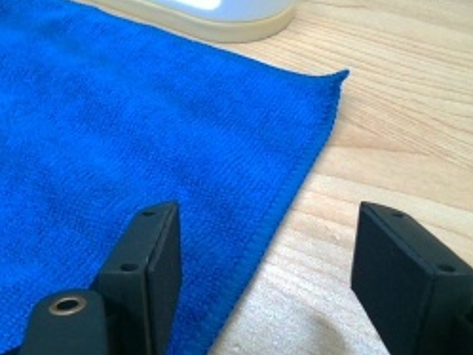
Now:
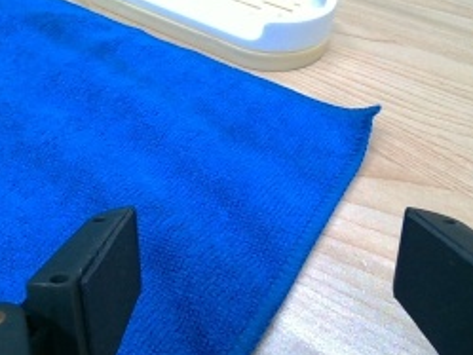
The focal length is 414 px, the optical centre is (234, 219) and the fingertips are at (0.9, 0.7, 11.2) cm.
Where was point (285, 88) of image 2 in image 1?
[249, 59]
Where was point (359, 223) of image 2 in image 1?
[330, 194]
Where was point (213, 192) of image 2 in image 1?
[172, 171]
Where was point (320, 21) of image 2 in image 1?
out of view
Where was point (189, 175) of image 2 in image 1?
[145, 154]
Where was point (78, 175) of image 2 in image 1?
[24, 161]
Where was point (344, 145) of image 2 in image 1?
[312, 114]
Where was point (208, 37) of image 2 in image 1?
[165, 9]
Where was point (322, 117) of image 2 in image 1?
[288, 87]
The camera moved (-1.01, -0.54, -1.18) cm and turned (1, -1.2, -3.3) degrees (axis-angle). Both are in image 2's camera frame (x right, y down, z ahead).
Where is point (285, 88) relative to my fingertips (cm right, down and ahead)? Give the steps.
In image 1: (249, 59)
Lens distortion: small
Without the rotation = (249, 59) rotated by (-1, 1.2, 3.3) degrees = (266, 68)
Parallax in y = 68 − 88 = -20 px
Pixels from centre = 68 − 219 = -151 px
Depth = (focal length × move down − pixels from centre × move ahead) / parallax = (414 × (-0.54) − (-151) × (-1.18)) / (-20) = (-223.56 − 178.18) / (-20) = -401.74 / (-20) = 20.1 cm
Right of the camera = (x − centre x) × depth / focal length = (285 − 234) × 20.1 / 414 = 2.5 cm
Down from the camera = (y − centre y) × depth / focal length = (88 − 219) × 20.1 / 414 = -6.4 cm
From the fingertips = (right, down, depth) − fingertips = (2.5, -6.4, 20.1) − (0.9, 0.7, 11.2) = (1.6, -7.1, 8.9) cm
If I closed now, would that point be between the fingertips? no
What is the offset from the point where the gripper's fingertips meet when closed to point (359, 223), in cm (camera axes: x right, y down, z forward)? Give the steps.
In image 1: (330, 194)
Lens distortion: small
Without the rotation = (330, 194) rotated by (-1, 1.2, 3.3) degrees = (340, 207)
Parallax in x = 340 − 359 = -19 px
Pixels from centre = 340 − 234 = 106 px
Depth = (focal length × move right − pixels from centre × move ahead) / parallax = (414 × (-1.01) − 106 × (-1.18)) / (-19) = (-418.14 − (-125.08)) / (-19) = -293.06 / (-19) = 15.4 cm
Right of the camera = (x − centre x) × depth / focal length = (359 − 234) × 15.4 / 414 = 4.6 cm
Down from the camera = (y − centre y) × depth / focal length = (223 − 219) × 15.4 / 414 = 0.1 cm
From the fingertips = (right, down, depth) − fingertips = (4.6, 0.1, 15.4) − (0.9, 0.7, 11.2) = (3.7, -0.6, 4.2) cm
If I closed now, would that point be between the fingertips? no
